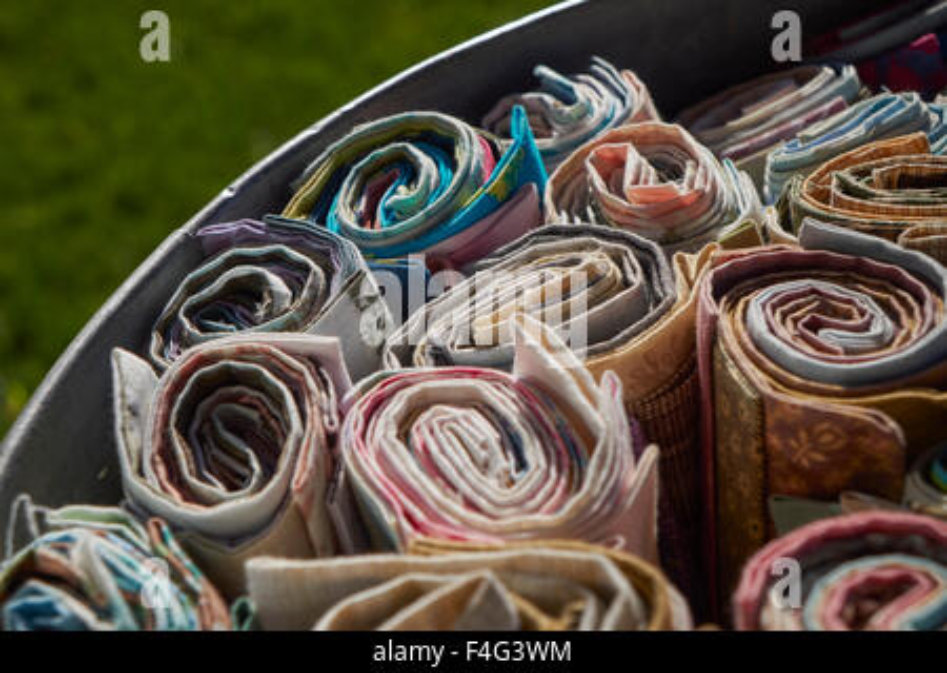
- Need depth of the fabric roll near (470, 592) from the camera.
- Roughly 47.6 centimeters from the viewpoint.
